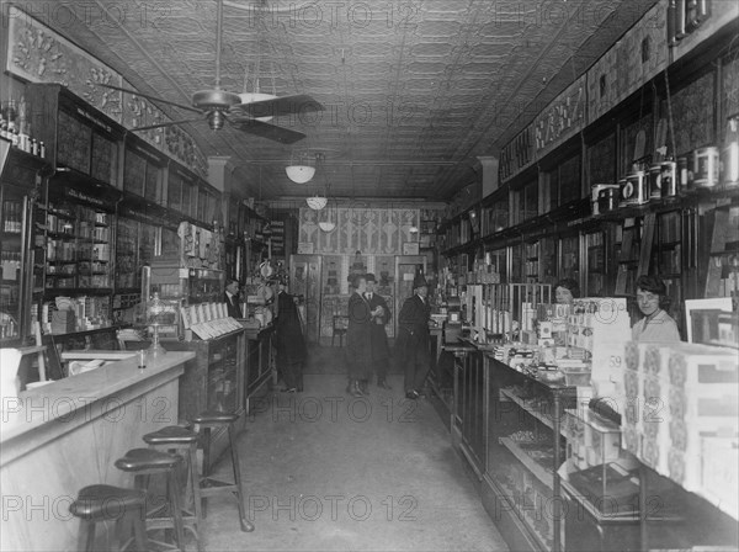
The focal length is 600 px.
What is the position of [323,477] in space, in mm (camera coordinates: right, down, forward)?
(-373, 1626, 4812)

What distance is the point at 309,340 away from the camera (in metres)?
14.9

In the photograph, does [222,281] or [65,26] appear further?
[222,281]

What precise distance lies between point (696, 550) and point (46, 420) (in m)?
2.44

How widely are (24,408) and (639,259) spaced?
4.23 metres

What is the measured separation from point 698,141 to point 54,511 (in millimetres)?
4242

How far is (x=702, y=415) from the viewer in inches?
67.9

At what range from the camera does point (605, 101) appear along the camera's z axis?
565 centimetres

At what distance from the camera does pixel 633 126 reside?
489 centimetres

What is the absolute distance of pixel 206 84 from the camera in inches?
255

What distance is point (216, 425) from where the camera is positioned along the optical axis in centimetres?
383

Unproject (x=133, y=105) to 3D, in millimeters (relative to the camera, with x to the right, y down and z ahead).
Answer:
(-2765, -2000, 6988)

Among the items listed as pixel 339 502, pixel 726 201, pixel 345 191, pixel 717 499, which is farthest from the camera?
pixel 345 191

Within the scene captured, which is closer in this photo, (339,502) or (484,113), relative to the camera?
(339,502)

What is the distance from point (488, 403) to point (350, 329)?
411 centimetres

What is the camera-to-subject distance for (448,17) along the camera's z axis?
16.2ft

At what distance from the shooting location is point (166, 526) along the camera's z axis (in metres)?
3.23

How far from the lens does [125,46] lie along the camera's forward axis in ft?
18.2

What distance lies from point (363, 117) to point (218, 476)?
188 inches

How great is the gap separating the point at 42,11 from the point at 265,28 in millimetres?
1787

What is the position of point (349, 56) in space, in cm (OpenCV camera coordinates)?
(-19, -210, 569)

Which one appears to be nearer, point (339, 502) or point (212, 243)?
point (339, 502)

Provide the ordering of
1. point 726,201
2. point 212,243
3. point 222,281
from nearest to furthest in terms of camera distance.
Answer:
point 726,201 → point 222,281 → point 212,243
